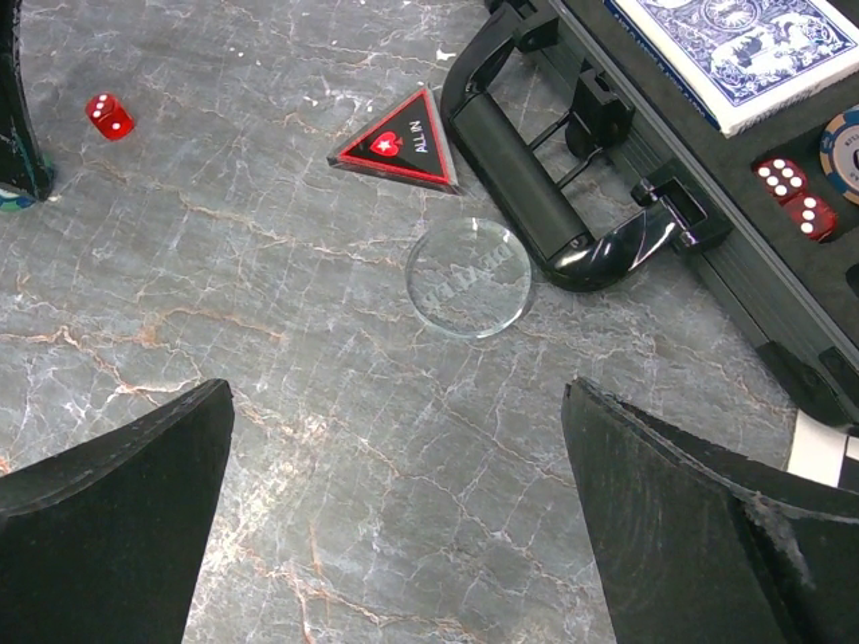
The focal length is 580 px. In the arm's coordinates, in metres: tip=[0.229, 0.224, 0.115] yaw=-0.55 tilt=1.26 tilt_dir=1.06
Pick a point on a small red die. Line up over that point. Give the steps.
Small red die: pixel (814, 215)
Going straight down, the gripper lands at: (425, 452)
Error right in the image ≈ 0.148 m
Error up in the image ≈ 0.077 m
Image right, in the arm's axes = (cos(yaw), sin(yaw)) = (cos(-0.55), sin(-0.55)) = (0.853, -0.523)
Image up, in the arm's axes = (-sin(yaw), cos(yaw)) = (0.523, 0.853)
Move = error right × image right + error up × image up = 0.148 × (0.853, -0.523) + 0.077 × (0.523, 0.853) = (0.167, -0.012) m
Goal = tip + move = (0.229, 0.224) + (0.167, -0.012) = (0.396, 0.212) m
Distance to move = √(0.167² + (-0.012)²) = 0.167 m
Lined up before the move (within 0.02 m)? 0.167 ≥ 0.02, so no
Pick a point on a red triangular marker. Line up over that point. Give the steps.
Red triangular marker: pixel (399, 148)
Going straight down, the gripper lands at: (425, 452)
Error right in the image ≈ -0.011 m
Error up in the image ≈ 0.149 m
Image right, in the arm's axes = (cos(yaw), sin(yaw)) = (cos(-0.55), sin(-0.55)) = (0.853, -0.523)
Image up, in the arm's axes = (-sin(yaw), cos(yaw)) = (0.523, 0.853)
Move = error right × image right + error up × image up = -0.011 × (0.853, -0.523) + 0.149 × (0.523, 0.853) = (0.069, 0.133) m
Goal = tip + move = (0.229, 0.224) + (0.069, 0.133) = (0.298, 0.357) m
Distance to move = √(0.069² + 0.133²) = 0.150 m
Lined up before the move (within 0.02 m)? 0.150 ≥ 0.02, so no
